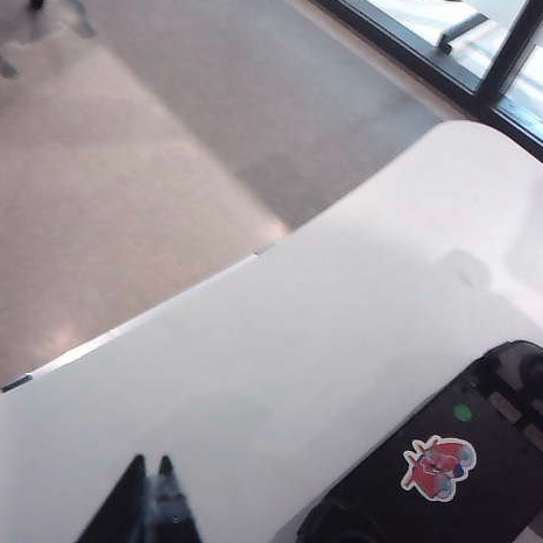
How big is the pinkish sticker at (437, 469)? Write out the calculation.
Actual size ~ 3.6 cm
Edges: (432, 501), (443, 438)
Size in the image = sqrt((443 - 432)**2 + (501 - 438)**2) = 64 px
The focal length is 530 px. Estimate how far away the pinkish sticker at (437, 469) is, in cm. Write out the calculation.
Distance = focal length * actual size / size in the image = 530 * 3.6 / 64 = 29.8 cm
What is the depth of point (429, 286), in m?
0.407
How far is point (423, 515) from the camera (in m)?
0.293
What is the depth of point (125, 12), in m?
1.704
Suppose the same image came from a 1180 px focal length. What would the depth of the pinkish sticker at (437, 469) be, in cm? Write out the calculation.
Distance = focal length * actual size / size in the image = 1180 * 3.6 / 64 = 66.4 cm
